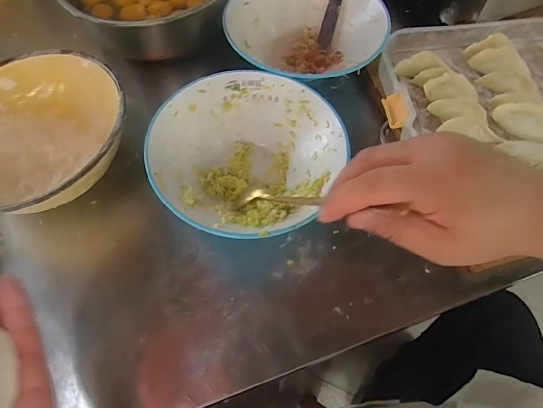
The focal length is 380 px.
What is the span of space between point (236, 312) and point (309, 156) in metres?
0.178

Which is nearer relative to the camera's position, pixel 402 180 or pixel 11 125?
pixel 402 180

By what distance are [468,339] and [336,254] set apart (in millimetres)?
435

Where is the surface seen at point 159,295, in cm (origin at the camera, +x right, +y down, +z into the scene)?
(-11.1, 9.1, 36.7)

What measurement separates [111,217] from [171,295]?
0.117m

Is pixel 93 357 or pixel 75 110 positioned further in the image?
pixel 75 110

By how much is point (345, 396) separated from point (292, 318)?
2.819 feet

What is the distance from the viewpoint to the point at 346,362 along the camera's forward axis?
110.1cm

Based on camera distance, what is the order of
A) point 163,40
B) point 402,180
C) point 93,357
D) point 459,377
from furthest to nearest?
point 459,377, point 163,40, point 93,357, point 402,180

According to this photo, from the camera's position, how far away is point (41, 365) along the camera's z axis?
233 mm

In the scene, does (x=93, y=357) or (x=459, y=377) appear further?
(x=459, y=377)

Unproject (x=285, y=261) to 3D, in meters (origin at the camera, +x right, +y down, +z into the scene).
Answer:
(0.014, 0.059, 0.388)

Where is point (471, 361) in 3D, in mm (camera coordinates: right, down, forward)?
(346, 274, 660)

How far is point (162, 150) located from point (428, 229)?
0.850 feet

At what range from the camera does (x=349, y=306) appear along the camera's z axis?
1.207ft

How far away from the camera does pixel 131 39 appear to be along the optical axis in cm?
48.1

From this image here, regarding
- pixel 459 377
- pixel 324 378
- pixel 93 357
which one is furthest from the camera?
pixel 324 378

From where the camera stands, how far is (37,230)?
398 mm

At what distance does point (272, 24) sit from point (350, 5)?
0.348 feet

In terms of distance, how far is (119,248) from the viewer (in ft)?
1.280

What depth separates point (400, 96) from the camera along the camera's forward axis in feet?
1.395

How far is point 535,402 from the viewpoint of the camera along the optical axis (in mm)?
498

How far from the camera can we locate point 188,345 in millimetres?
348
